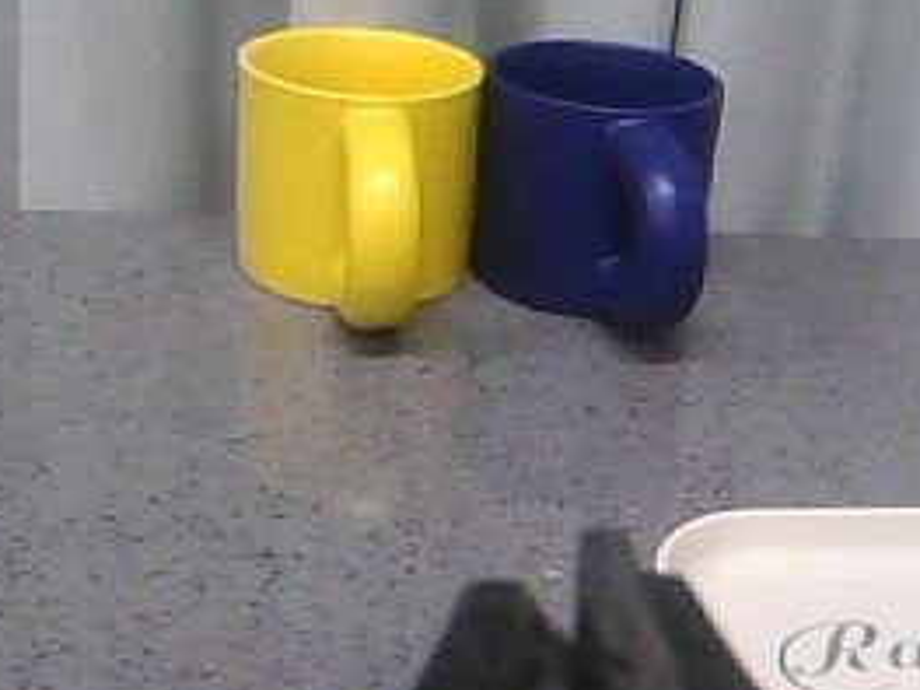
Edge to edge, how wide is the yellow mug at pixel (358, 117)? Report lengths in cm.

8.3

